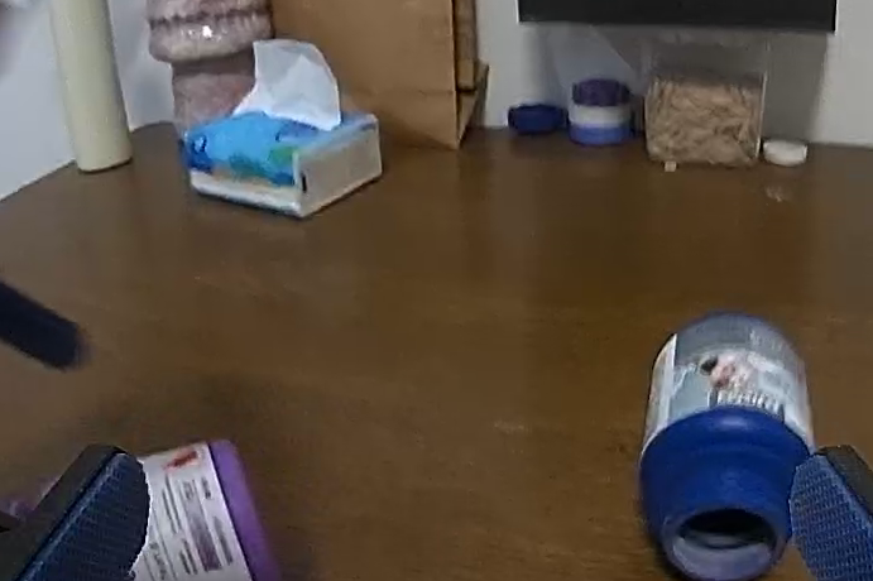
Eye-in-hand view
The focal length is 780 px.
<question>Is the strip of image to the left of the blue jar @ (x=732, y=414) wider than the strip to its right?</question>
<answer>yes</answer>
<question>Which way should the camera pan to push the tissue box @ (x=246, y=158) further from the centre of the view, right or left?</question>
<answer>right</answer>
